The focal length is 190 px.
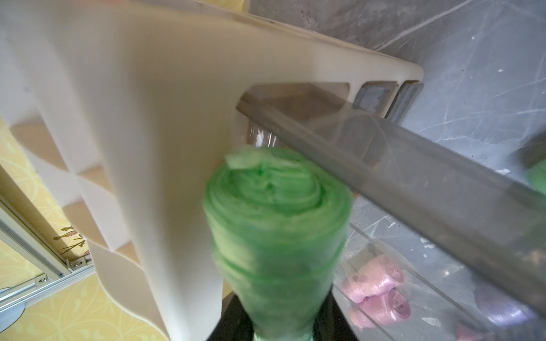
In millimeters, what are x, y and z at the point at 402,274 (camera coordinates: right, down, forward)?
(174, 136, 271)

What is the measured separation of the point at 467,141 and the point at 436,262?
0.14 meters

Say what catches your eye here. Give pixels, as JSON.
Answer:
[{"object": "green roll", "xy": [277, 221]}]

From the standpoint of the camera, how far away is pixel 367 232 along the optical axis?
294mm

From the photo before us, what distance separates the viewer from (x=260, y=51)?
5.5 centimetres

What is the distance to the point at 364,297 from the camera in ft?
0.97

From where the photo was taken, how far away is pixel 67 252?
47.2 cm

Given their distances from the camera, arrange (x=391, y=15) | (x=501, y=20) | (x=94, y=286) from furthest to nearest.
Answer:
(x=94, y=286) > (x=391, y=15) > (x=501, y=20)

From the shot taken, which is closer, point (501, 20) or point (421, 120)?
point (501, 20)

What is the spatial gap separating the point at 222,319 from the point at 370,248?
29.1cm

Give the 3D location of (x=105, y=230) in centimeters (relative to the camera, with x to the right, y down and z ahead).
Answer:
(-9.2, 2.9, 10.2)

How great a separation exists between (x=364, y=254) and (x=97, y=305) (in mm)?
673

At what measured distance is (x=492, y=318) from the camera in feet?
0.70

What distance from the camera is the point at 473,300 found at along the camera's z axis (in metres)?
0.22

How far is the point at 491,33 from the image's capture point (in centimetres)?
16.1

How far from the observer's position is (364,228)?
11.66 inches

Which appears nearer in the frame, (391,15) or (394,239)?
(391,15)
